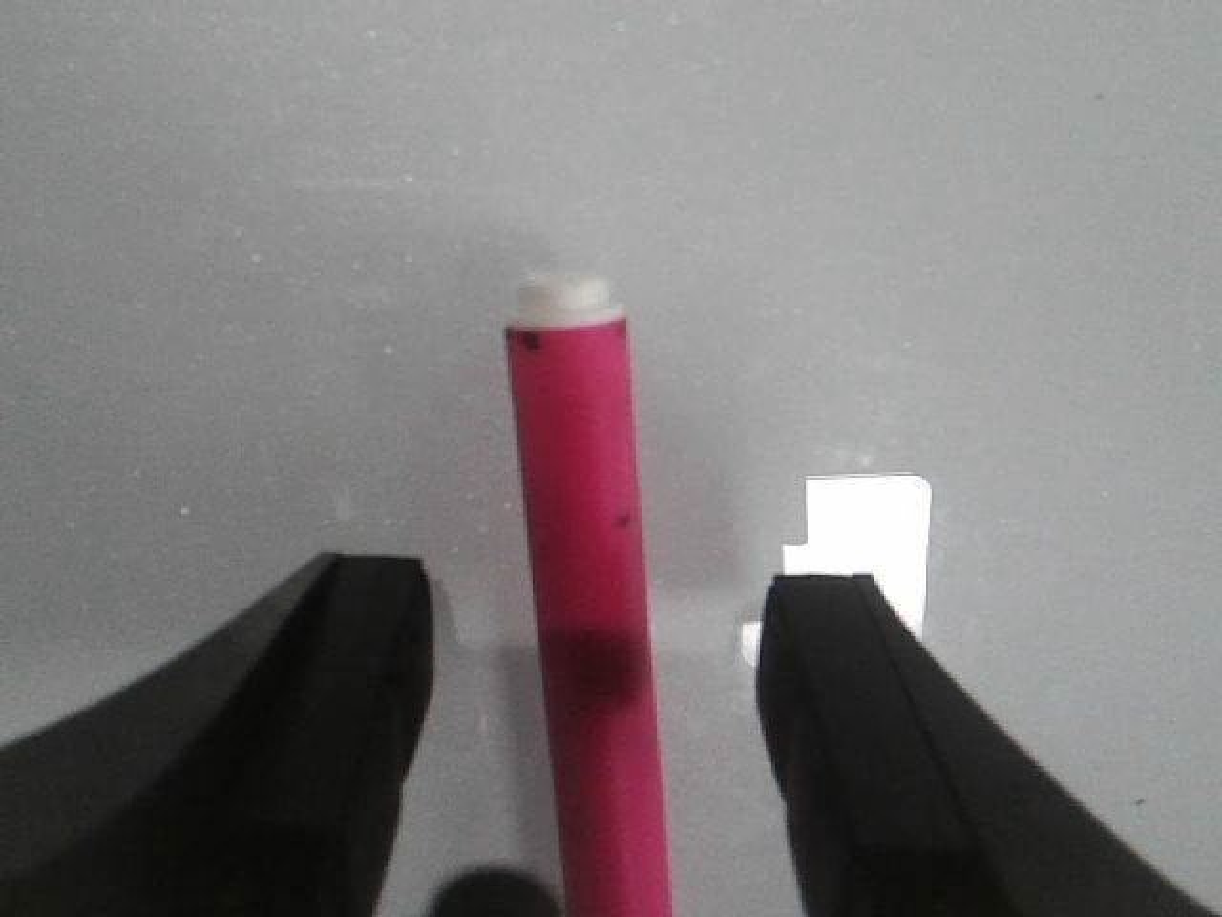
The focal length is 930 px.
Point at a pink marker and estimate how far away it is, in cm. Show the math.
Pixel: (566, 335)
Edges: (536, 602), (646, 592)
Apparent size = √((646 − 536)² + (602 − 592)²) = 110 px
Physical size ≈ 1.5 cm
Distance from the camera = focal length × physical size / apparent size = 930 × 1.5 / 110 = 12.7 cm
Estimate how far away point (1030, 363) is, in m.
0.142
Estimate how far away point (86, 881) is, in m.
0.061
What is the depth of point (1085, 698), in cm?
15.4
